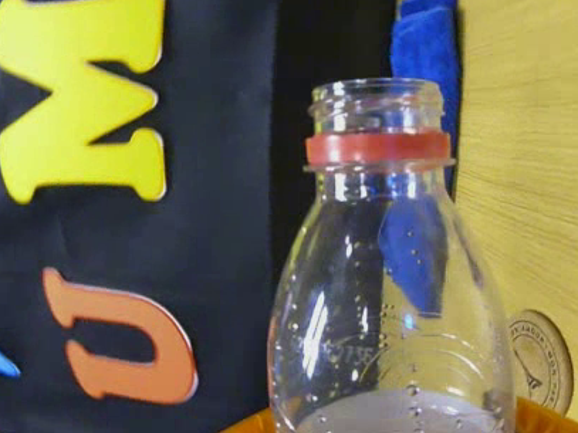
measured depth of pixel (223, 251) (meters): 0.66
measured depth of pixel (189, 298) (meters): 0.70
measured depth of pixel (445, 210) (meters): 0.09
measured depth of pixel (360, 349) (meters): 0.08
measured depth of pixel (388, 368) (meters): 0.08
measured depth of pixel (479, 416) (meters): 0.08
